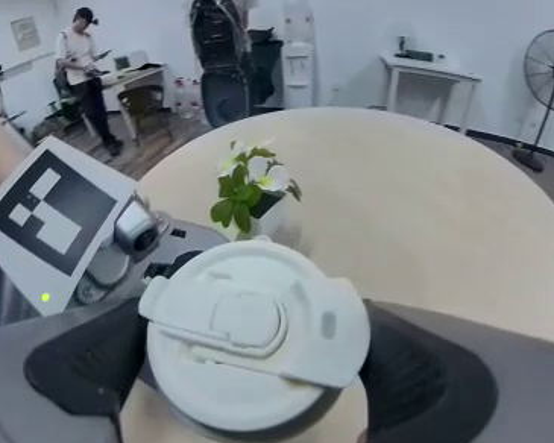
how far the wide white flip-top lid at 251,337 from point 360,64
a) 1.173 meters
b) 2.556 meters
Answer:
b) 2.556 meters
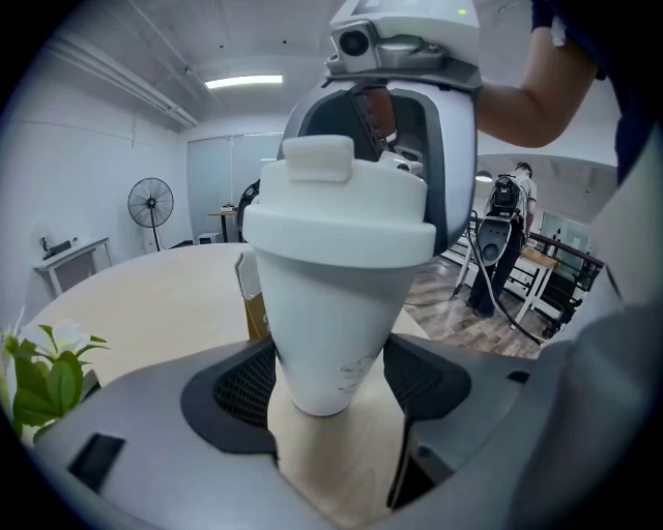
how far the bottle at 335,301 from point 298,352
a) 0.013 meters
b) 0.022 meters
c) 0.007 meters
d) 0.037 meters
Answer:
d) 0.037 meters
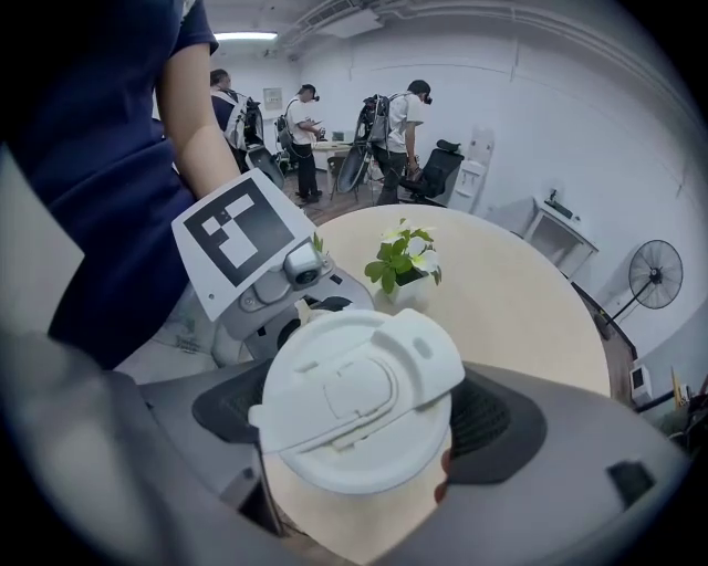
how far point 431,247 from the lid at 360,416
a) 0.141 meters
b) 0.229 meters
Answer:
b) 0.229 meters
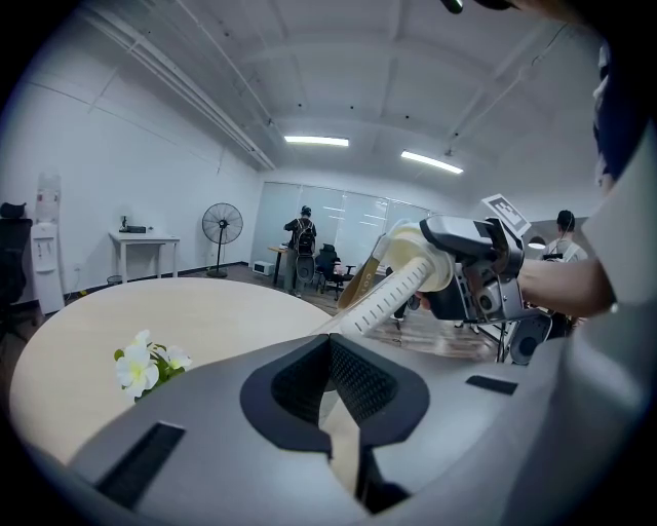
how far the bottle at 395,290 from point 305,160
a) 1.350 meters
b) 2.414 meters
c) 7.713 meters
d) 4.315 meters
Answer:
d) 4.315 meters
